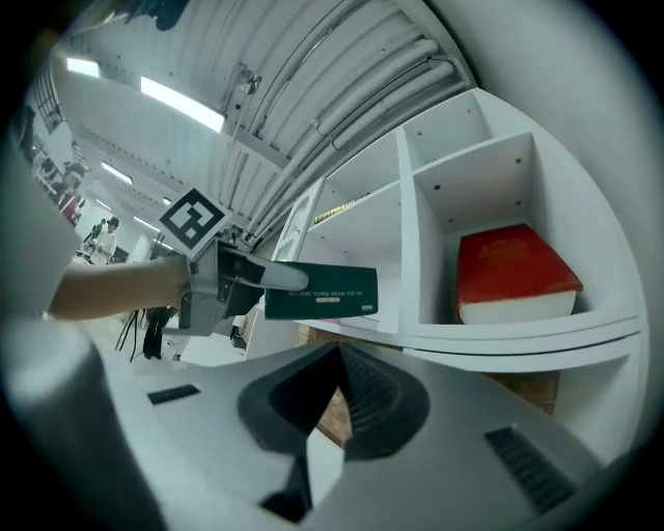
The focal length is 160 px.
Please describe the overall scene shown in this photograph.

The photograph shows an indoor space with a white ceiling, exposed pipes and bright strip lights, seen through a wide-angle lens. A robotic gripper on the left holds a dark green object in front of a white shelving unit containing a thick red book. Several people are visible in the background on the left, and part of another gripper fills the foreground.

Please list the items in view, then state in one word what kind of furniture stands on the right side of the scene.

Shelf

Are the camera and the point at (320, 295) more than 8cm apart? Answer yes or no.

yes

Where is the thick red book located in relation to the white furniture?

Inside a shelf compartment

